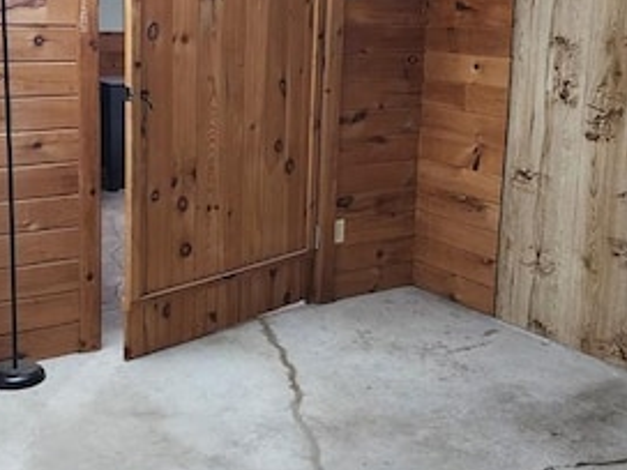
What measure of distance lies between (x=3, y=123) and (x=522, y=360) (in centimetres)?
225

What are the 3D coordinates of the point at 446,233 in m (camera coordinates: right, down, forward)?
(0.64, -0.01, 4.67)

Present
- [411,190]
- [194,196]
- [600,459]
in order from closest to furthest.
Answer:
[600,459]
[194,196]
[411,190]

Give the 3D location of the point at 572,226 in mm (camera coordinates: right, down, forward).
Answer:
(1076, -37, 4044)

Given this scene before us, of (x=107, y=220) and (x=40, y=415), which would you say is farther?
(x=107, y=220)

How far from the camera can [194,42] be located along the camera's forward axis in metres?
3.73

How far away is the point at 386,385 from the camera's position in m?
3.66

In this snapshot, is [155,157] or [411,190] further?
[411,190]

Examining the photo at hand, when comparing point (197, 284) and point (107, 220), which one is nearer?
point (197, 284)

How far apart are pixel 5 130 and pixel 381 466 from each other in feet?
5.81

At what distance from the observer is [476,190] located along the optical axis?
4467mm

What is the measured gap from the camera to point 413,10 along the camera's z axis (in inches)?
178

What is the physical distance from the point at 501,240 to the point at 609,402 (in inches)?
39.0

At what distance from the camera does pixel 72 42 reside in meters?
3.49

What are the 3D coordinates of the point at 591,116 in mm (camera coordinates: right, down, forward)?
(1119, -483, 3908)

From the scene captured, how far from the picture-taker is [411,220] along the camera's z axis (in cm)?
481

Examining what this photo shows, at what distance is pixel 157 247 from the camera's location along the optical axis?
149 inches

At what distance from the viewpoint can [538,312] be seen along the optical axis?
4257mm

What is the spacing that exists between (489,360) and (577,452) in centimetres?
78

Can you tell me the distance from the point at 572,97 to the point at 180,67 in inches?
63.3

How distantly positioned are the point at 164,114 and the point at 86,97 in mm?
311

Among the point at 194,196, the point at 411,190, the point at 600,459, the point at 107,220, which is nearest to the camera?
the point at 600,459

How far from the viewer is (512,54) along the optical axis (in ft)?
13.8
